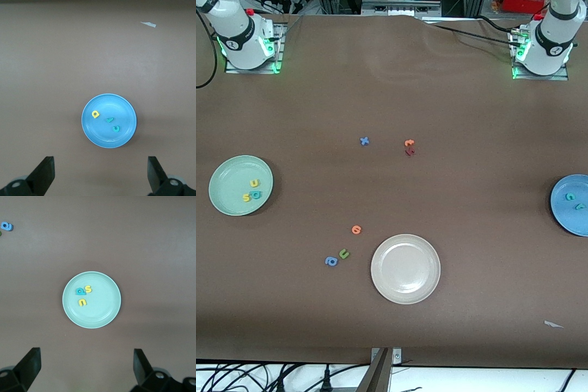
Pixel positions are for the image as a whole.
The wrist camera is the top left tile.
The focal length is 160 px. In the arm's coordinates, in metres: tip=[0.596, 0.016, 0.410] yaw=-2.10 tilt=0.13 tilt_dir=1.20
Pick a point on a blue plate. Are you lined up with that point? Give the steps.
Blue plate: at (102, 137)
Going straight down, the gripper lands at: (123, 104)
Error right in the image ≈ -0.079 m
Error up in the image ≈ -0.122 m
Image right, in the arm's axes = (cos(yaw), sin(yaw)) = (cos(-2.10), sin(-2.10)) = (-0.505, -0.863)
Image up, in the arm's axes = (-sin(yaw), cos(yaw)) = (0.863, -0.505)
Move = error right × image right + error up × image up = -0.079 × (-0.505, -0.863) + (-0.122) × (0.863, -0.505) = (-0.065, 0.130) m
Target = tip + move = (0.596, 0.016) + (-0.065, 0.130) = (0.531, 0.146) m
Distance to move = √((-0.065)² + 0.130²) = 0.145 m
Lined up (within 0.02 m)? 0.145 ≥ 0.02, so no
